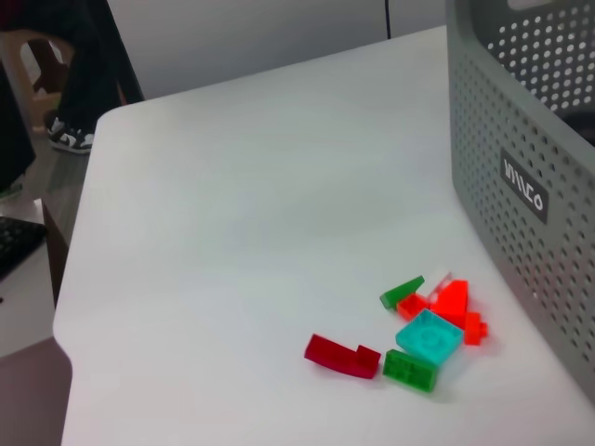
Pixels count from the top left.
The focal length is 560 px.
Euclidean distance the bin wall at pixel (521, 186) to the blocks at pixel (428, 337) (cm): 11.5
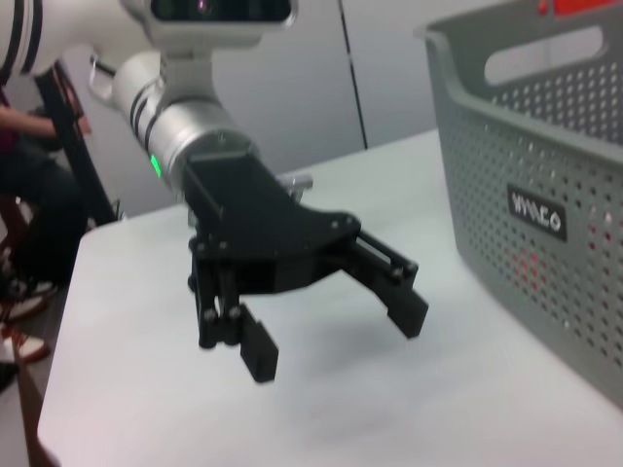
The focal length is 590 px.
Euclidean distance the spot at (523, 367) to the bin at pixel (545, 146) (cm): 14.9
